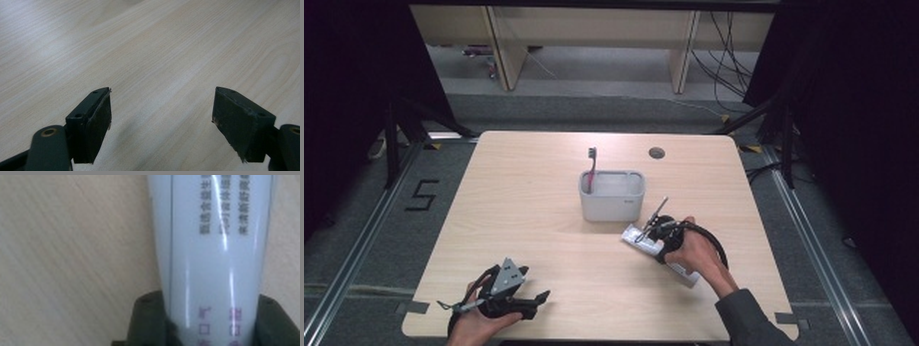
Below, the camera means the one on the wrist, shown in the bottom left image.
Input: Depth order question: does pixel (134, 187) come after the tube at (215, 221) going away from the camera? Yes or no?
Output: Yes
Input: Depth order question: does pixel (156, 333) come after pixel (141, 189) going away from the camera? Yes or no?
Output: No
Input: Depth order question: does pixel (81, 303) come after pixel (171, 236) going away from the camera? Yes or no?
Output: Yes
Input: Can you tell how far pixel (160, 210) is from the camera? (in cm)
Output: I'd say 8.5 cm.
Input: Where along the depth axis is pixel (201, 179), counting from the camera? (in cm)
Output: Somewhere near 8.0 cm.
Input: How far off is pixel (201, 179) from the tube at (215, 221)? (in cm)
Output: ~0.9 cm
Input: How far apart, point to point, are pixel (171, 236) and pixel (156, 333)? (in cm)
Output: I'd say 2.2 cm.
